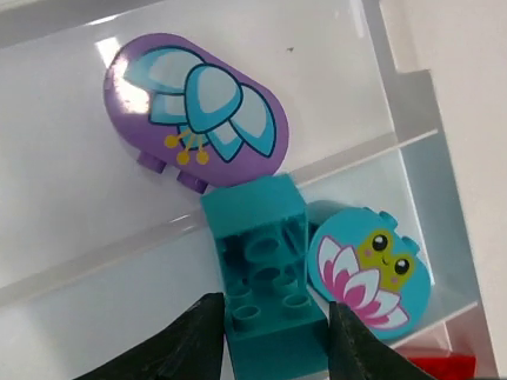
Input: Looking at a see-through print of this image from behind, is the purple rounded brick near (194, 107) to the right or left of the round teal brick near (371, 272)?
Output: right
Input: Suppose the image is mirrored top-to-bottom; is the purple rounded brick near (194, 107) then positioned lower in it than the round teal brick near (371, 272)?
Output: yes
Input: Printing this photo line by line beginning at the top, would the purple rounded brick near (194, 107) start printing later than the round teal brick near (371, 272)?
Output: no
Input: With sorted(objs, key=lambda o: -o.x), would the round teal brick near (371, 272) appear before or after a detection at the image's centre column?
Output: before
